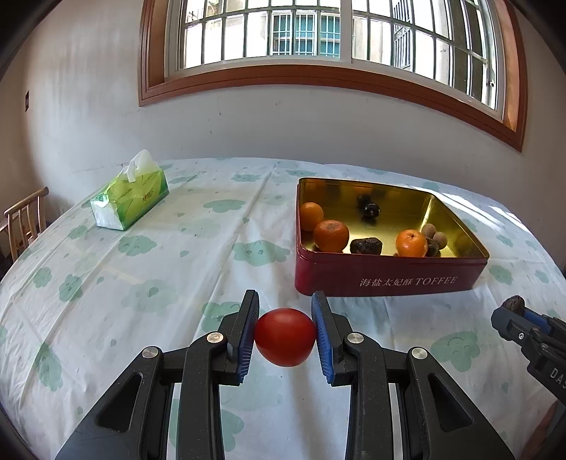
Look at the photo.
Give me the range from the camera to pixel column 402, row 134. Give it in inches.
21.6

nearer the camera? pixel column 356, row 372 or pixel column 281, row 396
pixel column 356, row 372

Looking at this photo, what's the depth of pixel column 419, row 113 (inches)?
19.4

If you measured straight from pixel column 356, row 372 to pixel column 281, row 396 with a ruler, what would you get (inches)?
3.6

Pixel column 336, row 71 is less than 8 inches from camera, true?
nope

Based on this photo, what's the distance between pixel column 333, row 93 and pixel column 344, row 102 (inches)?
1.7

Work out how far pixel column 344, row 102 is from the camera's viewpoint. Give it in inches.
21.1

